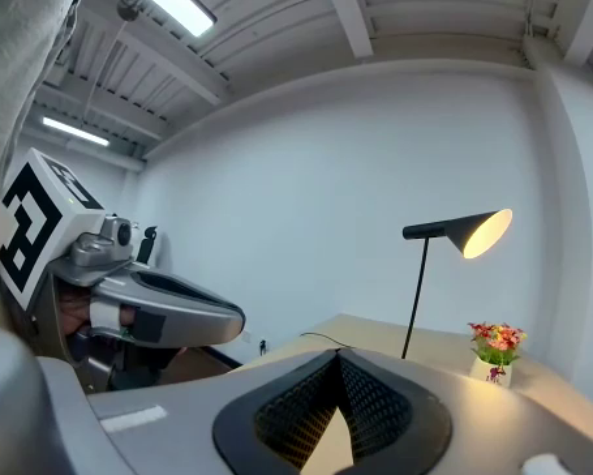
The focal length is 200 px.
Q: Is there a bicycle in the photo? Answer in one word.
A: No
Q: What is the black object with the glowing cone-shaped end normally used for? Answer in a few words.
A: Lighting up a desk
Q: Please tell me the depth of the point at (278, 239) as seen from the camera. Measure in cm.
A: 146 cm
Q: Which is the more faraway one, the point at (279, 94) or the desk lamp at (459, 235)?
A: The point at (279, 94)
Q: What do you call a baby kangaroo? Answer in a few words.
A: A joey
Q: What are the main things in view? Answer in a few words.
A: Lamp, flowers, table, grippers, marker cube, ceiling lights
